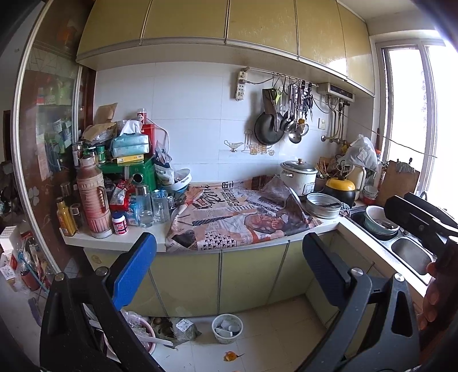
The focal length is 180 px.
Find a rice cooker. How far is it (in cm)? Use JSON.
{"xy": [299, 176], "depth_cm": 97.6}
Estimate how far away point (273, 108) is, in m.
1.001
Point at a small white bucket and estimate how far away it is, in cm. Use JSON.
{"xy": [227, 328], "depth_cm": 82.5}
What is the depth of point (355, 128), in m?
1.162
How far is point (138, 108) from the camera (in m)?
0.901
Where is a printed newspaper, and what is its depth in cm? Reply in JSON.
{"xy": [238, 217], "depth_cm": 84.2}
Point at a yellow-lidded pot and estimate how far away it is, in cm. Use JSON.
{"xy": [341, 187], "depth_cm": 96.0}
